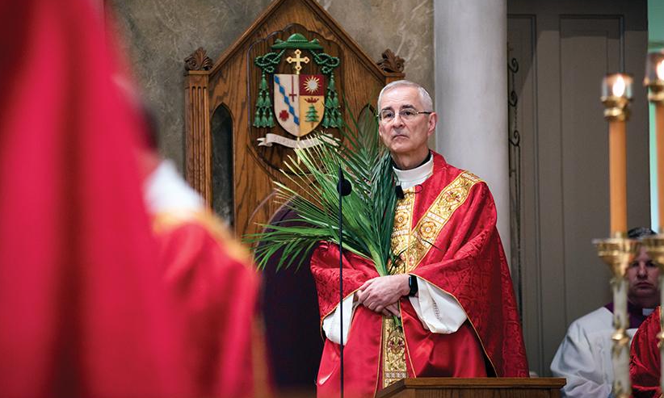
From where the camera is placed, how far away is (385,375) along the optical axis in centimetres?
1020

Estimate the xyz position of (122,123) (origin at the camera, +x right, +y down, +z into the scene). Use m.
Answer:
(-0.16, -0.06, 1.68)

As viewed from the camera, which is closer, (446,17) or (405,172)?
(405,172)

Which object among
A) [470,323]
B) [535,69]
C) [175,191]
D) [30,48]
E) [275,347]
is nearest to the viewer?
[30,48]

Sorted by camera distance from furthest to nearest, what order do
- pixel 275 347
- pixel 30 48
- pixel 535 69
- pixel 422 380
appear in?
pixel 535 69
pixel 275 347
pixel 422 380
pixel 30 48

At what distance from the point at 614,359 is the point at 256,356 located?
2588 millimetres

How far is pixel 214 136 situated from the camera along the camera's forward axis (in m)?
13.0

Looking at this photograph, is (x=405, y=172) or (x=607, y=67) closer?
(x=405, y=172)

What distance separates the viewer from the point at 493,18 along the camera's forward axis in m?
13.5

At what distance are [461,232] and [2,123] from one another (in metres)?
8.85

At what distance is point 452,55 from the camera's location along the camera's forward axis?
13.5m

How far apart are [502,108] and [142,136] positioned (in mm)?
11530

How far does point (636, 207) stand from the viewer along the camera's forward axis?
14.7 meters

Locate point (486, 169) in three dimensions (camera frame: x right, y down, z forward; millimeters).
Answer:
(923, -174, 13305)

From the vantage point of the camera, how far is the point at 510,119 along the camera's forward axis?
573 inches

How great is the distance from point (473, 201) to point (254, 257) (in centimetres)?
118

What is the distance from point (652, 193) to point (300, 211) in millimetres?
5684

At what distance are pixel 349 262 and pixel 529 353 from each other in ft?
13.3

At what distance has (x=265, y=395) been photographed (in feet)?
7.53

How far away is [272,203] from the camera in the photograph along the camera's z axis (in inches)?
506

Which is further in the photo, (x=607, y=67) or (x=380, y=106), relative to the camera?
(x=607, y=67)

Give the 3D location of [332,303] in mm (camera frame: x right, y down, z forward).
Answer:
(2, 478, 10228)

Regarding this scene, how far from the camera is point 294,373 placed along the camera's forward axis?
40.4ft
